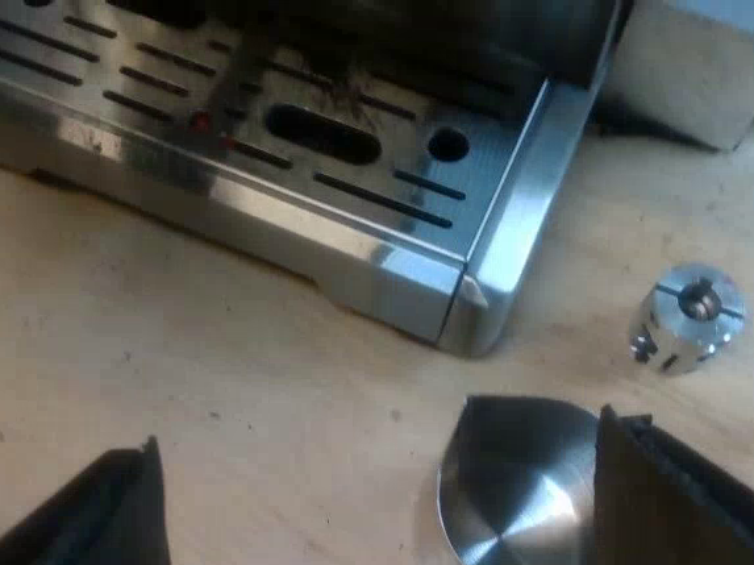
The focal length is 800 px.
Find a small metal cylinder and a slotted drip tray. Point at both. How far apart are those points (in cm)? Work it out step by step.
Small metal cylinder: at (688, 318), depth: about 36.3 cm
Slotted drip tray: at (366, 257), depth: about 35.6 cm
Gap in the image plane: about 14.7 cm
Depth gap = 36.3 - 35.6 = 0.7 cm
Straight-line distance = sqrt(gap in the image plane^2 + depth gap^2) = sqrt(14.7^2 + 0.7^2) = 14.7 cm
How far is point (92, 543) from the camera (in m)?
0.082
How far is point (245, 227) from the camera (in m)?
0.378
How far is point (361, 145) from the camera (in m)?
0.383
